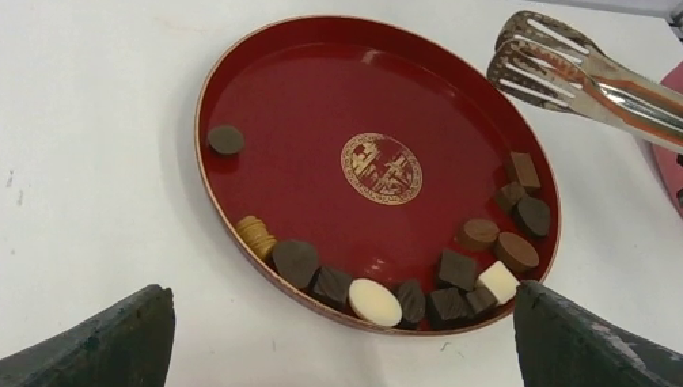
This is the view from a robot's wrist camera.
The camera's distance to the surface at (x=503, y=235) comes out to 455 millimeters.
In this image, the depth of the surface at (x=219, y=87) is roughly 448 millimeters.
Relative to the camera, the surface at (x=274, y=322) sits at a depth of 378 millimeters.
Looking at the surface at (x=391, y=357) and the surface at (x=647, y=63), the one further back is the surface at (x=647, y=63).
